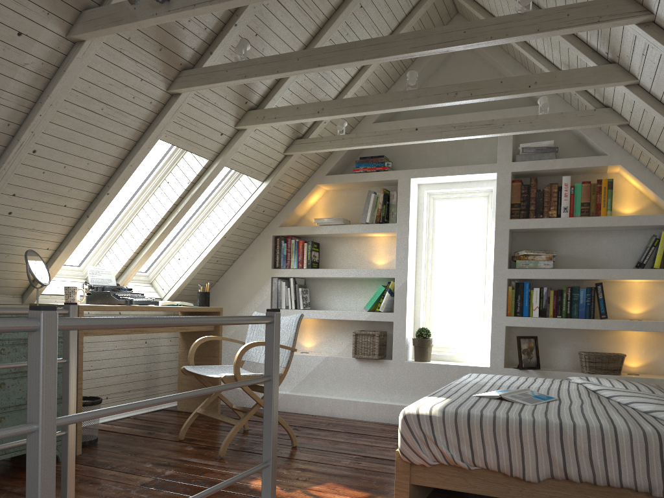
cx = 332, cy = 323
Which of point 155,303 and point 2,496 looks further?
point 155,303

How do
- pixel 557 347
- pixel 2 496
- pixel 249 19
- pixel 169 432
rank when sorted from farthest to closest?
pixel 557 347 → pixel 169 432 → pixel 249 19 → pixel 2 496

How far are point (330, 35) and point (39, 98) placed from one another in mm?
1617

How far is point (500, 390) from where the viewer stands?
2604mm

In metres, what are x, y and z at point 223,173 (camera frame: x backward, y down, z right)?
(-4.10, -1.08, -0.78)

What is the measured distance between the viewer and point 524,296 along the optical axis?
3.84 meters

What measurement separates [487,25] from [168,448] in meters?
2.63

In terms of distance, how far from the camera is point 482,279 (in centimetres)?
427

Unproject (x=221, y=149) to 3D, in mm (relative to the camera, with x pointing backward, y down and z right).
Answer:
(-3450, -1051, -669)

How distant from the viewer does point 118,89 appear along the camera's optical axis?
263 centimetres

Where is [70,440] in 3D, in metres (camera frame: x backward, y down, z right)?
(-1.98, 0.41, -0.91)

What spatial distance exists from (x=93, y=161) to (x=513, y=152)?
2679mm

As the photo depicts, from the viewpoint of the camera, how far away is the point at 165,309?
3.64 metres

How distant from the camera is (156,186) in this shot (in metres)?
3.61

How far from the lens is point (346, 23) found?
10.8ft

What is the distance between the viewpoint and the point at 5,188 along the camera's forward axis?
2.65 m

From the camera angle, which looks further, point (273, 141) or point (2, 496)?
point (273, 141)

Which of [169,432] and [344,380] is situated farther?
[344,380]

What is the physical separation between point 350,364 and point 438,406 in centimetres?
208

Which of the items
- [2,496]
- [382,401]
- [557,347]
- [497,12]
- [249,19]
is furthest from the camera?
[382,401]

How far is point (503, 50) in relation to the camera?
3836 millimetres

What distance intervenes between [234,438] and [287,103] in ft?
6.88

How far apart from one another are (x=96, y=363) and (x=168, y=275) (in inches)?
35.3
